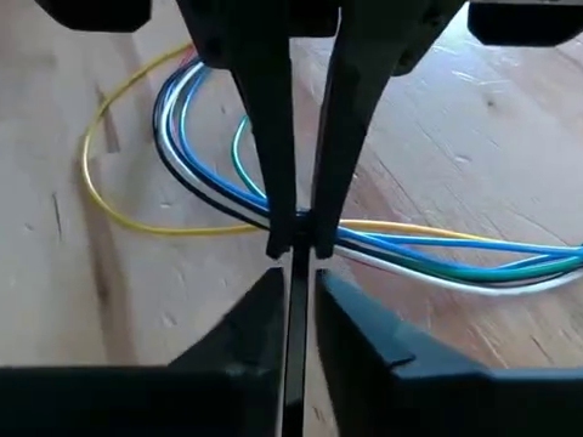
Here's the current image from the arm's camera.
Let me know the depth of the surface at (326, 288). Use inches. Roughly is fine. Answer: 4
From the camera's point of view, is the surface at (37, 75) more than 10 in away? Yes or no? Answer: no
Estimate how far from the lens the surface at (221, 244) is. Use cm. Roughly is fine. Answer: 14
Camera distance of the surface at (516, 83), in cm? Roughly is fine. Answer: 21
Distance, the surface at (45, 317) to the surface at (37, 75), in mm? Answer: 138
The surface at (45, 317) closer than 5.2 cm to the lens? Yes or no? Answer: no
